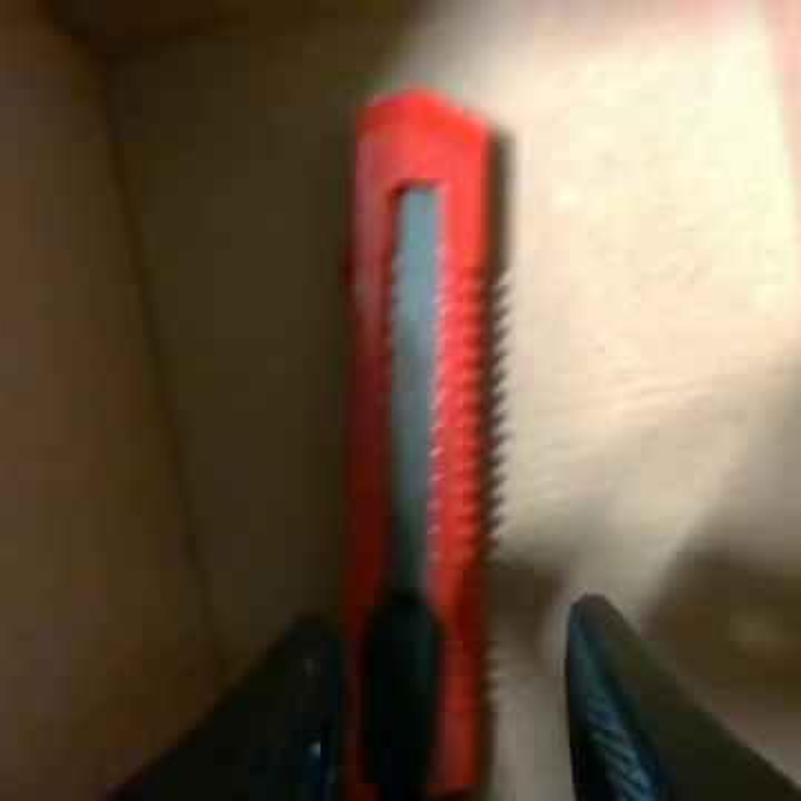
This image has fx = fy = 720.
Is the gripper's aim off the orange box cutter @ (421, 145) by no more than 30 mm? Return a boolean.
false
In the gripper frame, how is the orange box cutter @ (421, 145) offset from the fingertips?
left: 7 mm / up: 58 mm / forward: 65 mm
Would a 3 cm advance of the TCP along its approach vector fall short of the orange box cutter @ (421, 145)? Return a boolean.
true
